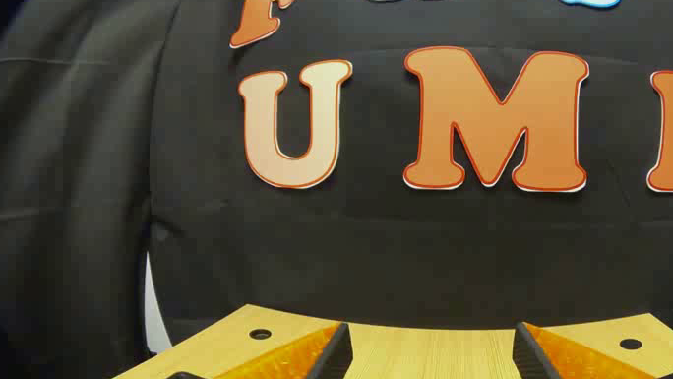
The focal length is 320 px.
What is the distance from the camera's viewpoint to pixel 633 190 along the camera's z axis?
1.445 feet

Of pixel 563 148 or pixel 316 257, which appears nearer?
pixel 563 148

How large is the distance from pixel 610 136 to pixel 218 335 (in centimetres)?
105.6

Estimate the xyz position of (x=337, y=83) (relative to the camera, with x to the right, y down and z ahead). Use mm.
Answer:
(-8, -262, 660)

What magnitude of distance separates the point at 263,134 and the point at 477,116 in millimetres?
493

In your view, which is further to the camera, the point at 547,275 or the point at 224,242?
the point at 224,242

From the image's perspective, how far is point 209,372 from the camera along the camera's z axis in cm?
52.2

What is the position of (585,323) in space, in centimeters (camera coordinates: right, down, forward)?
(56.2, 38.0, 51.0)

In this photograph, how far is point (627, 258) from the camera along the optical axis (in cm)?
45.9

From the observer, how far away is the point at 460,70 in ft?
1.802

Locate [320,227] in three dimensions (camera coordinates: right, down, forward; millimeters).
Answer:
(-40, 99, 725)

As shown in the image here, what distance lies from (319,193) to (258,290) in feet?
1.245

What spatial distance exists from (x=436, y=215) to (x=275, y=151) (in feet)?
1.321

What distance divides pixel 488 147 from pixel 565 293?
420mm

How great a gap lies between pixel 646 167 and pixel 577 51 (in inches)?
13.04

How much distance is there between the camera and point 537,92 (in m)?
0.495

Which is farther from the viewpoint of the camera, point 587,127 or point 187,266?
point 187,266

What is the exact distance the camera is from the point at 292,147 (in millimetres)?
723

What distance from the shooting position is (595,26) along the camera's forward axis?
0.420 m

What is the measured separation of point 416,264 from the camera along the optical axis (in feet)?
2.128

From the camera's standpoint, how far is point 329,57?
0.664 m
